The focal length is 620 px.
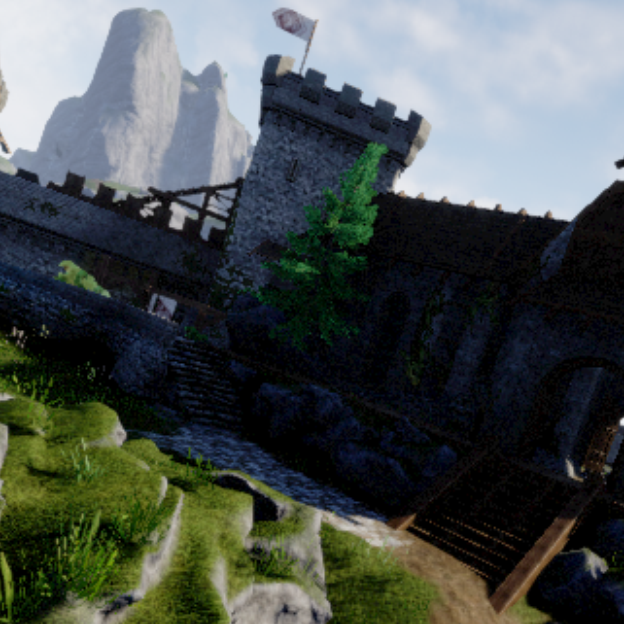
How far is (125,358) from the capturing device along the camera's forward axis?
2081cm

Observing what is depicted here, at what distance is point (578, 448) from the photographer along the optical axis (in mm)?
27874

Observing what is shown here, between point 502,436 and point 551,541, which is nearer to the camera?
point 551,541

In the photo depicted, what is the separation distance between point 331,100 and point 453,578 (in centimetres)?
3837

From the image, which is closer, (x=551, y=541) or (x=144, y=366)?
(x=551, y=541)

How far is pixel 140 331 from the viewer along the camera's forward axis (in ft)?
71.5

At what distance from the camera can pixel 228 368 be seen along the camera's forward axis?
22.2 metres

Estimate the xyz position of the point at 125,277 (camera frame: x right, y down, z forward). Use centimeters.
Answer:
(-1295, -211, 4588)

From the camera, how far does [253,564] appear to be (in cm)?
908

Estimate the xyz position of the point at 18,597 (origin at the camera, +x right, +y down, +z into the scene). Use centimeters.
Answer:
(-292, 287, 605)

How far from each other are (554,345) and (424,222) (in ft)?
33.2

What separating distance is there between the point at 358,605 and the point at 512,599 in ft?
11.2

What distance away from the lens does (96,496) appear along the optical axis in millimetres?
8295

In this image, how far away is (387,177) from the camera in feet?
150

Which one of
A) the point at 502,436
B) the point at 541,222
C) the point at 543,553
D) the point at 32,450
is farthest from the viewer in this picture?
the point at 541,222

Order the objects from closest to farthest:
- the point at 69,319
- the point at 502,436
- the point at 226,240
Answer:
the point at 502,436
the point at 69,319
the point at 226,240

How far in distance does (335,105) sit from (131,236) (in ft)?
54.4

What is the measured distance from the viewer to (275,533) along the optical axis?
33.8ft

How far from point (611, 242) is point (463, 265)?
663 centimetres

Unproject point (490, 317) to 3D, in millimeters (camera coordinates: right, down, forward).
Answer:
(6845, 311, 23398)

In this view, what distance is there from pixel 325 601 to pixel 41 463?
16.0 feet

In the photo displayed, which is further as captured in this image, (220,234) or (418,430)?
(220,234)

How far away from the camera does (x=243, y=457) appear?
1604 centimetres
